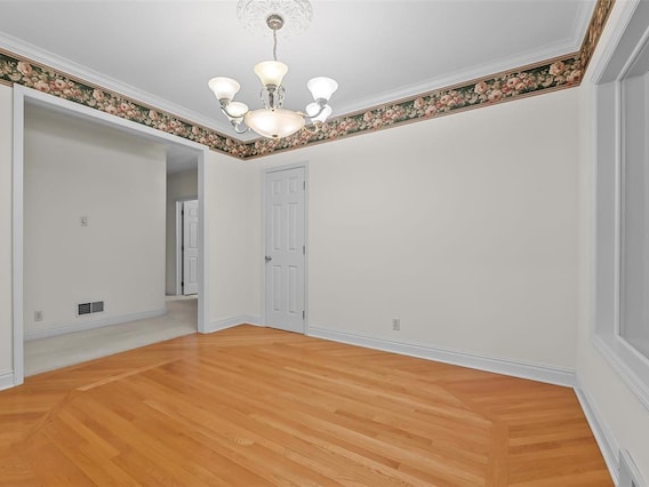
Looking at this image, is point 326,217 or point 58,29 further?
point 326,217

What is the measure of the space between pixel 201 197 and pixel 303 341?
2.19m

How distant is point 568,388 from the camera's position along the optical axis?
2.86 metres

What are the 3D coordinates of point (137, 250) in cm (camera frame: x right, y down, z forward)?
(-285, 11, 518)

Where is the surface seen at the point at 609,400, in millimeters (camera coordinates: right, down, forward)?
(1618, 894, 2054)

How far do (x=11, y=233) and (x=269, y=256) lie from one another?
271 cm

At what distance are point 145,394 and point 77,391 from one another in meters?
0.55

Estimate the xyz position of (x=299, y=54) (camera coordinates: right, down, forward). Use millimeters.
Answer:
(-211, -1587, 2913)

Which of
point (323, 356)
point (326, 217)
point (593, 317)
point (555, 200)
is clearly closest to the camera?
point (593, 317)

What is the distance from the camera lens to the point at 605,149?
235cm

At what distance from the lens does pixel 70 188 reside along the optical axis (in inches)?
172

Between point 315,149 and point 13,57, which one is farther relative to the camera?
point 315,149

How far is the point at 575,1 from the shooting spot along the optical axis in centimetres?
241

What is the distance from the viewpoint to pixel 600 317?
2343mm

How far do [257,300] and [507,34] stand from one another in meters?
3.98

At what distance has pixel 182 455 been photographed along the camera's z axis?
6.19 feet

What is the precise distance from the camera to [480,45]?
2.89 meters

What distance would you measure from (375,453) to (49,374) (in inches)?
113

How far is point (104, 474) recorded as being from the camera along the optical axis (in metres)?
1.71

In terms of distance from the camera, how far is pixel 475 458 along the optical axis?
193 cm

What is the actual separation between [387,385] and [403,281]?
1159 mm

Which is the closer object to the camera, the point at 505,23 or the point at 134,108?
the point at 505,23

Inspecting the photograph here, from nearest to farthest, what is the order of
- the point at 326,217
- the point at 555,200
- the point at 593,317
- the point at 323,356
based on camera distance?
the point at 593,317 → the point at 555,200 → the point at 323,356 → the point at 326,217
